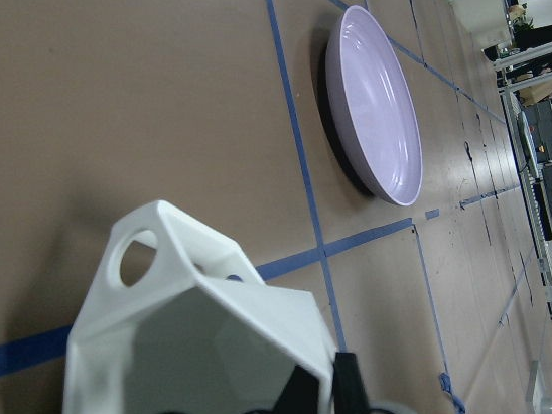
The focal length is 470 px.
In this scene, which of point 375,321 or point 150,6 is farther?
point 375,321

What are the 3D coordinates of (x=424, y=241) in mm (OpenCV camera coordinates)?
(182, 42, 565)

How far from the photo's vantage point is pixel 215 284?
147 mm

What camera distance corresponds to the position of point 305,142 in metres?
0.357

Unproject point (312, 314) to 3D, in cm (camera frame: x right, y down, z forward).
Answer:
(1.4, 4.1, 17.5)

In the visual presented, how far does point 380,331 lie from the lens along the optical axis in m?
0.403

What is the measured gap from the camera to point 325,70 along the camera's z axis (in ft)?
1.295

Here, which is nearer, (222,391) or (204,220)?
(222,391)

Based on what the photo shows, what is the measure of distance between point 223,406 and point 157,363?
29 mm

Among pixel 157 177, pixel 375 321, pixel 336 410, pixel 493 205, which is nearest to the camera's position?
pixel 336 410

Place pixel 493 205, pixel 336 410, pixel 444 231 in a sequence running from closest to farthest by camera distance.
pixel 336 410, pixel 444 231, pixel 493 205

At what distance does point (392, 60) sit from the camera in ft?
1.689

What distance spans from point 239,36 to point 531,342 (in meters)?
1.203

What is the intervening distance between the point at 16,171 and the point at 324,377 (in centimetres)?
12.8

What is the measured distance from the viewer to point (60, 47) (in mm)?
194

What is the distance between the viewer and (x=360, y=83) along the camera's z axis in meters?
0.463

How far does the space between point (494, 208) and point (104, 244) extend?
3.529ft

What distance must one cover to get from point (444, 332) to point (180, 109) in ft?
1.482

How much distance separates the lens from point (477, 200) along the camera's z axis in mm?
928

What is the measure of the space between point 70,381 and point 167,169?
110 millimetres

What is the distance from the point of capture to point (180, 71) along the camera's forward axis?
0.832ft

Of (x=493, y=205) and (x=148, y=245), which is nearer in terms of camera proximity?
(x=148, y=245)

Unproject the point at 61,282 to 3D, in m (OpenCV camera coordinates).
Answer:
(-0.079, 0.028, 0.174)
